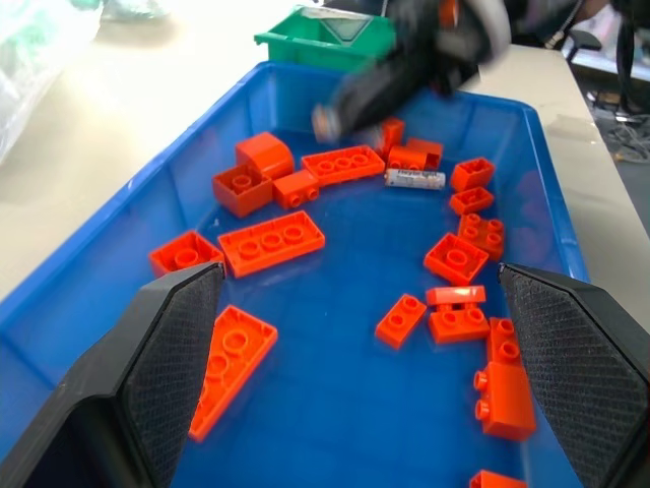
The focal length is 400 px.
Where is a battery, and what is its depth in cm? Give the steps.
Pixel: (407, 178)
Edge pixels: (385, 176), (445, 181)
Size in pixels = sqrt((445 - 385)^2 + (181 - 176)^2) = 60 px
True size ≈ 4.7 cm
Depth = focal length * true size / size in pixels = 400 * 4.7 / 60 = 31.3 cm
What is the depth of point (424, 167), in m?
0.320
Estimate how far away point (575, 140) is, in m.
0.421
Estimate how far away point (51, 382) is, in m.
0.168
